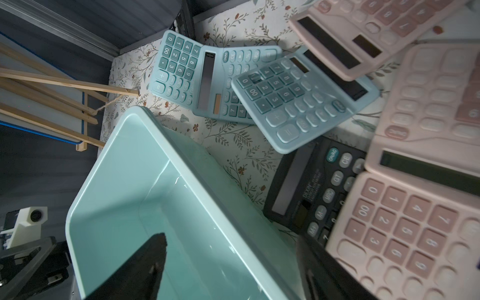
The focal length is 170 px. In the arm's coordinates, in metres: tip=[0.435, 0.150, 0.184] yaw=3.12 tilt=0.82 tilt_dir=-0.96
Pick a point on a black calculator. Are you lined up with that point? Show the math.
Black calculator: pixel (314, 178)
Going straight down, the gripper lands at: (295, 206)
Gap right in the image ≈ 0.024 m
Gap up in the image ≈ 0.035 m
Image right, in the arm's axes = (cos(yaw), sin(yaw)) = (cos(3.12), sin(3.12)) = (-1.000, 0.022)
Image up, in the arm's axes = (-sin(yaw), cos(yaw)) = (-0.022, -1.000)
Move = gap right * image right + gap up * image up = 0.024 * (-1.000, 0.022) + 0.035 * (-0.022, -1.000) = (-0.025, -0.034) m
Goal = tip + move = (0.435, 0.150) + (-0.025, -0.034) = (0.410, 0.116) m
Distance to move = sqrt((-0.025)^2 + (-0.034)^2) = 0.042 m
Lined up (within 0.02 m)? 0.042 >= 0.02, so no
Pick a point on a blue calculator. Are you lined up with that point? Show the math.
Blue calculator: pixel (297, 100)
Going straight down, the gripper lands at: (295, 206)
Gap right in the image ≈ 0.016 m
Gap up in the image ≈ 0.121 m
Image right, in the arm's axes = (cos(yaw), sin(yaw)) = (cos(3.12), sin(3.12)) = (-1.000, 0.022)
Image up, in the arm's axes = (-sin(yaw), cos(yaw)) = (-0.022, -1.000)
Move = gap right * image right + gap up * image up = 0.016 * (-1.000, 0.022) + 0.121 * (-0.022, -1.000) = (-0.019, -0.121) m
Goal = tip + move = (0.435, 0.150) + (-0.019, -0.121) = (0.416, 0.029) m
Distance to move = sqrt((-0.019)^2 + (-0.121)^2) = 0.122 m
Lined up (within 0.02 m)? 0.122 >= 0.02, so no
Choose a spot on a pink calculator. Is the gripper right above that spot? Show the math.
Pink calculator: pixel (352, 32)
Going straight down, the gripper lands at: (295, 206)
Gap right in the image ≈ 0.080 m
Gap up in the image ≈ 0.200 m
Image right, in the arm's axes = (cos(yaw), sin(yaw)) = (cos(3.12), sin(3.12)) = (-1.000, 0.022)
Image up, in the arm's axes = (-sin(yaw), cos(yaw)) = (-0.022, -1.000)
Move = gap right * image right + gap up * image up = 0.080 * (-1.000, 0.022) + 0.200 * (-0.022, -1.000) = (-0.084, -0.198) m
Goal = tip + move = (0.435, 0.150) + (-0.084, -0.198) = (0.351, -0.048) m
Distance to move = sqrt((-0.084)^2 + (-0.198)^2) = 0.215 m
Lined up (within 0.02 m)? 0.215 >= 0.02, so no
